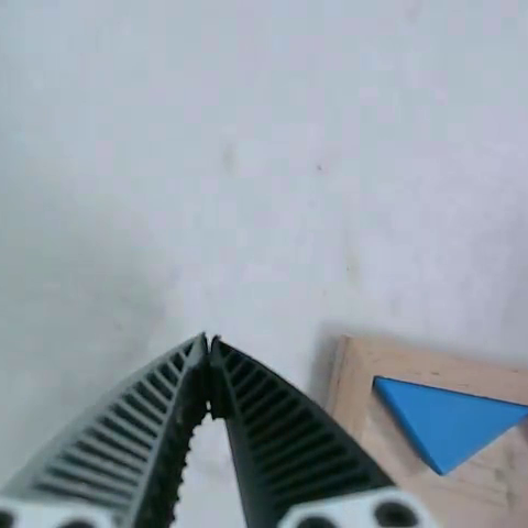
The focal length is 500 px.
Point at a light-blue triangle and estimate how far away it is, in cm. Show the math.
Location: (448, 424)
Endpoints: (438, 473), (454, 392)
Size in the image = √((454 - 438)² + (473 - 392)²) = 83 px
True size ≈ 2.3 cm
Depth = focal length × true size / size in the image = 500 × 2.3 / 83 = 13.9 cm
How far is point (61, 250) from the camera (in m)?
0.15
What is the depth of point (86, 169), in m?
0.15
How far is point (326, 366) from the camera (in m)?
0.15
